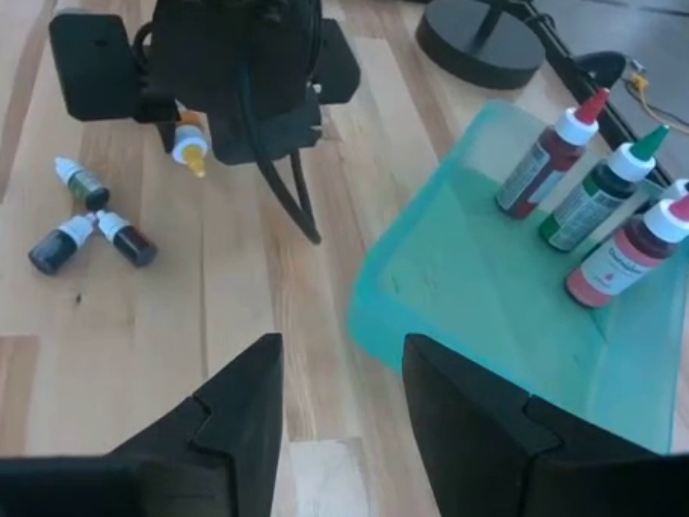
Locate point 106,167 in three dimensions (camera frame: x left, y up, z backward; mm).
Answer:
(179, 69, -355)

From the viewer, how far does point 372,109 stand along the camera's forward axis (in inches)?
19.37

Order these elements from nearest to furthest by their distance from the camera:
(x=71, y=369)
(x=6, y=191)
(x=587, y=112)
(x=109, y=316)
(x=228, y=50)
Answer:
(x=228, y=50)
(x=71, y=369)
(x=109, y=316)
(x=6, y=191)
(x=587, y=112)

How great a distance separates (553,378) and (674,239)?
0.397ft

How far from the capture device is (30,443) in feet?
0.770

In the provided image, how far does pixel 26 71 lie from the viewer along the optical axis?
39.0 centimetres

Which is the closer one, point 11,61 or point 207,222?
point 207,222

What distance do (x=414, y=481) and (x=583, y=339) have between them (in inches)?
7.38

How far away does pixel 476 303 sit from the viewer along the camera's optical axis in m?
0.379

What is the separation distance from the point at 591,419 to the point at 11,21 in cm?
57.7

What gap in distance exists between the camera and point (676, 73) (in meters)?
2.986

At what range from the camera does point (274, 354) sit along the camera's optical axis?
9.3 centimetres

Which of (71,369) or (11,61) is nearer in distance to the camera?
(71,369)

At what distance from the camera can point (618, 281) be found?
378mm

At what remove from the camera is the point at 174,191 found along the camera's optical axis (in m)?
0.360

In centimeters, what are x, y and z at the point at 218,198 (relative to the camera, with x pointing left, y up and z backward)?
(9.7, 4.5, -36.8)

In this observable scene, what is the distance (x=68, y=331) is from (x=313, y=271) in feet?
0.539

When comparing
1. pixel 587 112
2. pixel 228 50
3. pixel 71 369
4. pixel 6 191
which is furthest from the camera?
pixel 587 112

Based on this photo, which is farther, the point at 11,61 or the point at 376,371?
the point at 11,61

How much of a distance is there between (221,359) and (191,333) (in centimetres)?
2.5

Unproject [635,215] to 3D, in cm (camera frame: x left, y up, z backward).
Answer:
(-20.4, 3.0, -36.5)

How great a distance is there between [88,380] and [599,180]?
0.380m

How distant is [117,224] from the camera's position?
308mm
